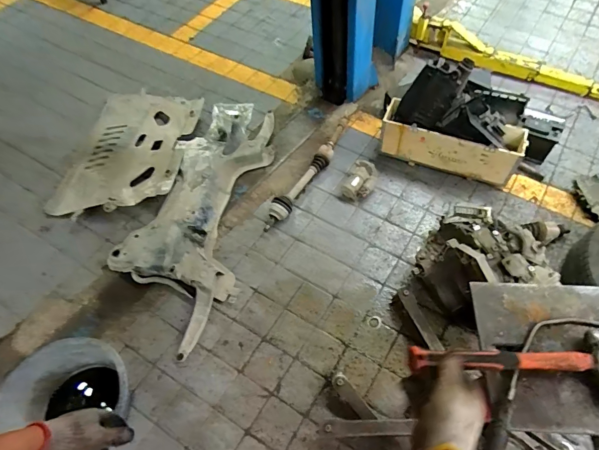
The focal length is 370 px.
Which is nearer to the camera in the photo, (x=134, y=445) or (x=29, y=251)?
(x=134, y=445)

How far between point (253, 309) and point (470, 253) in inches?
35.24

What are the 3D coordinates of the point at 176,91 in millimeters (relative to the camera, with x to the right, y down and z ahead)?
(-747, -815, 2429)

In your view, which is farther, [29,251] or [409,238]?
[29,251]

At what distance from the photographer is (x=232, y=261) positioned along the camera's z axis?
5.592 feet

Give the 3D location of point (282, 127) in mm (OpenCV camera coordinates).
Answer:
(-90, -558, 2223)

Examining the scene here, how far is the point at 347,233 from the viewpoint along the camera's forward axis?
5.832ft

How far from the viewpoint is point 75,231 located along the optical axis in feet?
6.167

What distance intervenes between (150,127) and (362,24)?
1.307 meters

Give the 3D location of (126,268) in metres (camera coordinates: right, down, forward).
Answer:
(-0.750, 0.196, 1.679)

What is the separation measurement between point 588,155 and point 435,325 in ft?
4.262

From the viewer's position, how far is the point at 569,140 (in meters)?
1.959

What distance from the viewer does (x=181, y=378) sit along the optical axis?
145.9 cm

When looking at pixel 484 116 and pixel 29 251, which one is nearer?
pixel 484 116

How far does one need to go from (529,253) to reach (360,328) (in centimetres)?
69.8

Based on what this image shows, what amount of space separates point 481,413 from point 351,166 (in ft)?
5.177

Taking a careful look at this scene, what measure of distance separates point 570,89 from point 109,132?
8.730ft

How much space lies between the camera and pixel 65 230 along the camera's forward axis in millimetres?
1894

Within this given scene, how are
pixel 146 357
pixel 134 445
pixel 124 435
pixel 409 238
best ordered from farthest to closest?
1. pixel 409 238
2. pixel 146 357
3. pixel 134 445
4. pixel 124 435

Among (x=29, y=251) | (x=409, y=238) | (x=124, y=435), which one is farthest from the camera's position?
(x=29, y=251)

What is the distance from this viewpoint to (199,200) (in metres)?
1.808

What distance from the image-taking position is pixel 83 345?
4.637 ft

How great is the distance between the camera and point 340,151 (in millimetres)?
2058
